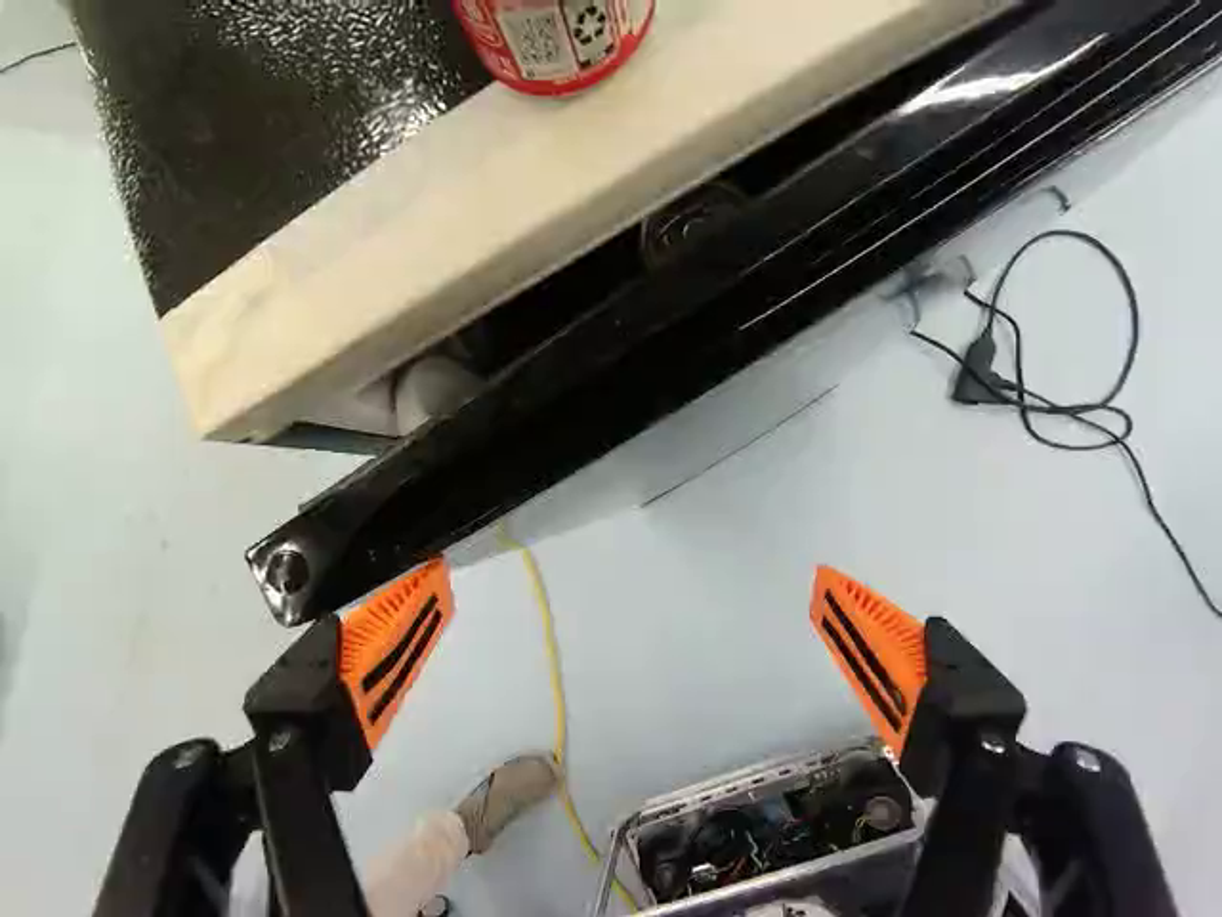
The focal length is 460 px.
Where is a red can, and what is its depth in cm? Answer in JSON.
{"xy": [554, 39], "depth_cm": 11.8}
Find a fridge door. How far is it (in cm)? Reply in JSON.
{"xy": [554, 411], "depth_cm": 15.5}
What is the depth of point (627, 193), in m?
0.144
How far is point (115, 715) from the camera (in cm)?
111.7
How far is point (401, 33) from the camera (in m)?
0.152
